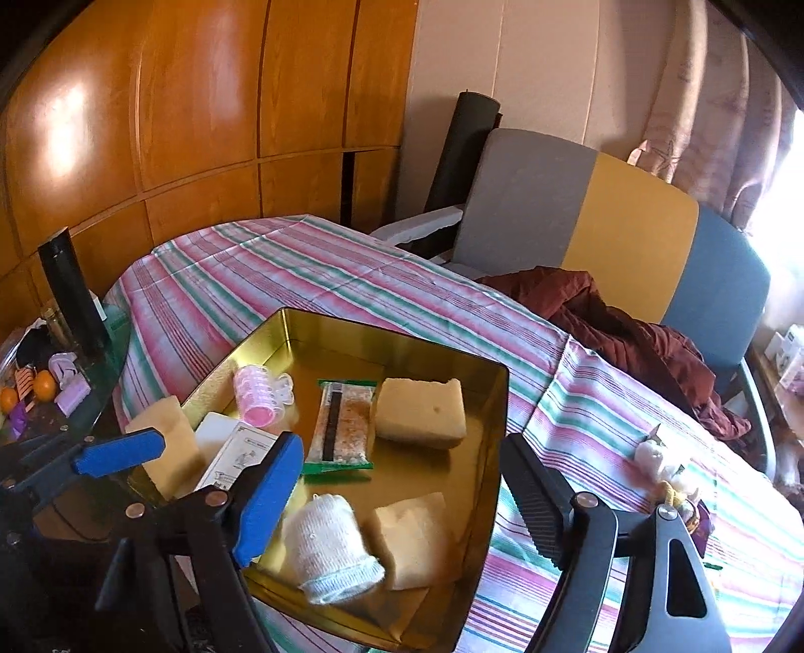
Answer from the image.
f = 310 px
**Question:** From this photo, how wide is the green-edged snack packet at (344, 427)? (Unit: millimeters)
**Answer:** Around 52 mm, I'd say.

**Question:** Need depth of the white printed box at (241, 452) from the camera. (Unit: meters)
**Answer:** Around 0.201 m.

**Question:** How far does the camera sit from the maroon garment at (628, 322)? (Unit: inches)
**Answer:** 19.1 in.

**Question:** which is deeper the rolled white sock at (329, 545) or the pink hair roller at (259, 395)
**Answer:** The pink hair roller sits farther back.

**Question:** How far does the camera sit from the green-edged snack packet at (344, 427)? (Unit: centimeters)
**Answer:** It's 27.1 cm away.

